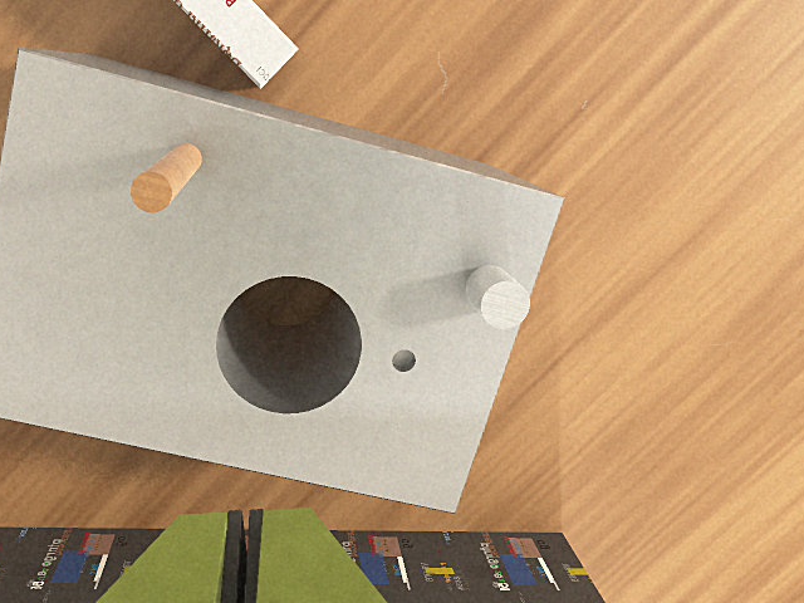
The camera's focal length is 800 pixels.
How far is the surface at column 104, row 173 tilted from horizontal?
Approximately 0 deg.
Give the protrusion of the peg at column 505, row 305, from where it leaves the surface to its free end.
Approximately 16 mm.
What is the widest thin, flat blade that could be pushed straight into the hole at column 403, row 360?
Approximately 6 mm.
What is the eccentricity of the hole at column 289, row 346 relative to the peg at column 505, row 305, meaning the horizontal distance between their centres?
Approximately 52 mm.
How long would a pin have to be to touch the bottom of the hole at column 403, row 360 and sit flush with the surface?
Approximately 4 mm.
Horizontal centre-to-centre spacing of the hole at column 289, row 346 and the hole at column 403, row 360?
Approximately 30 mm.
